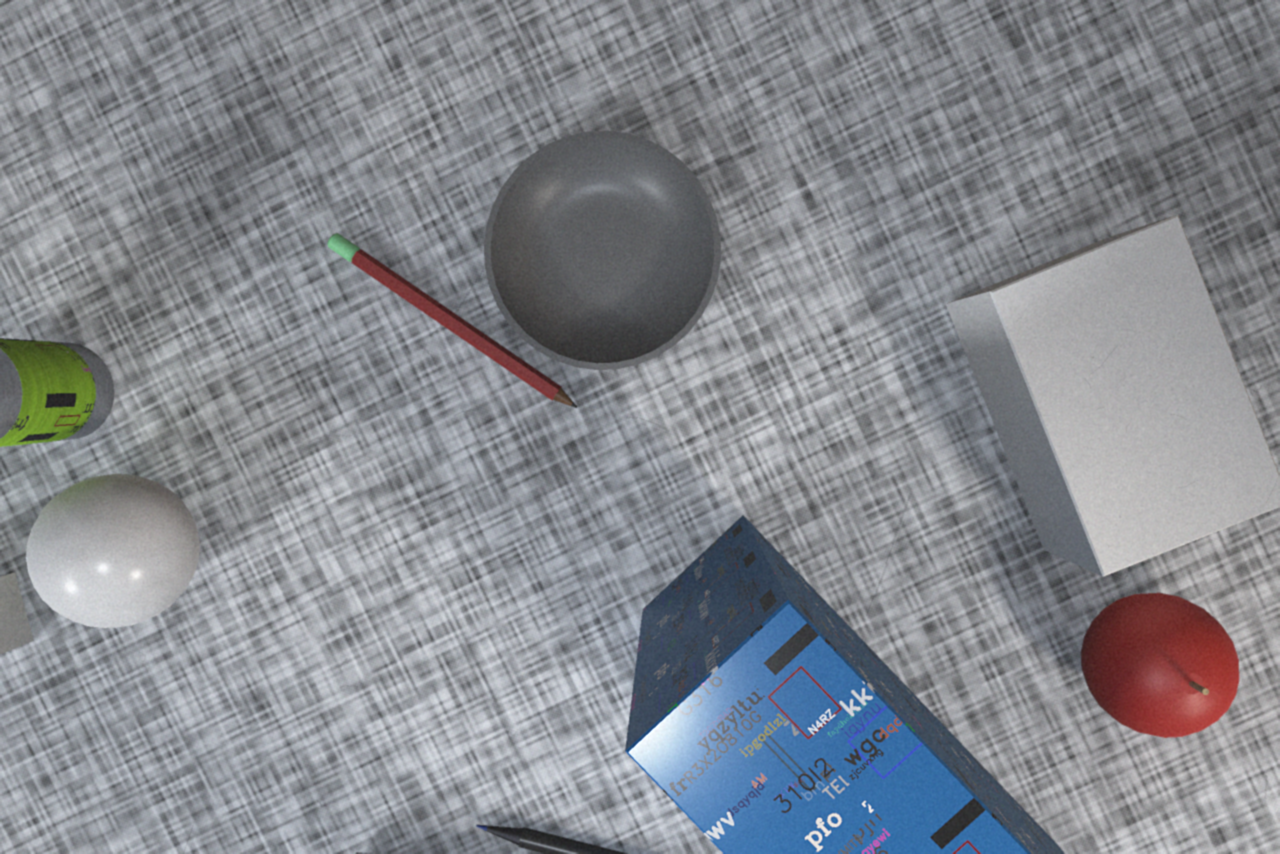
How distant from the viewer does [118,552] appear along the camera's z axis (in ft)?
1.318

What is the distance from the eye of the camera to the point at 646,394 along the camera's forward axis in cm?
45.4

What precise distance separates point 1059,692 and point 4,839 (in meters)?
0.505

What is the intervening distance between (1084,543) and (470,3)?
1.161 feet

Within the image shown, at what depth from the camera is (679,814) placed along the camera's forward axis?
1.517 feet

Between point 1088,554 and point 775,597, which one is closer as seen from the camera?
point 775,597

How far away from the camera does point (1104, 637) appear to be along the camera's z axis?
0.417 m

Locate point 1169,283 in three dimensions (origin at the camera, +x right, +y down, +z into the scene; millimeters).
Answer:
(205, -56, 382)

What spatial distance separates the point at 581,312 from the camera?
0.449 meters

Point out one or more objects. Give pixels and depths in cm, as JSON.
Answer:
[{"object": "pencil", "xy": [448, 319], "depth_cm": 44.8}, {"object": "bowl", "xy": [602, 250], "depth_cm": 44.7}]

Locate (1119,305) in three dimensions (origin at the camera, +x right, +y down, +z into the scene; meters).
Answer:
(0.187, -0.047, 0.383)

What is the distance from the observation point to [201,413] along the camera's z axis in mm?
461

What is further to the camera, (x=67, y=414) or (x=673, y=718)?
(x=67, y=414)

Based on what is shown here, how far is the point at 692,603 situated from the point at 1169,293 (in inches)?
8.69

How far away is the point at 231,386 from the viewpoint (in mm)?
460

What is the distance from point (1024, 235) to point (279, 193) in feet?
1.118

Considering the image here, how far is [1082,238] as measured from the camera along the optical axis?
444mm

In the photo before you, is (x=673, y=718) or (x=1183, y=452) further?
(x=1183, y=452)
